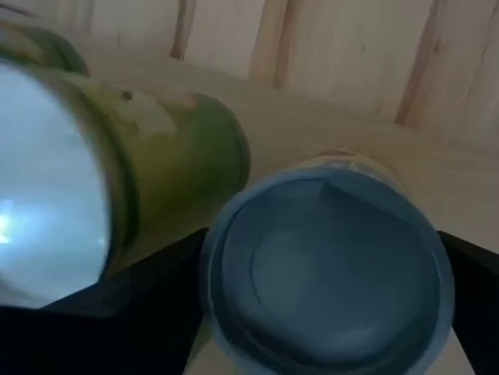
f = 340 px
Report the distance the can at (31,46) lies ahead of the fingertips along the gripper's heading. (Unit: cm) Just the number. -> 6.9
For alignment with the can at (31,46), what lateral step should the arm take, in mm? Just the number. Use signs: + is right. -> -132
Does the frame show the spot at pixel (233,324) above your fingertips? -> no
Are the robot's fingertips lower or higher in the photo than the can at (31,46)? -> lower
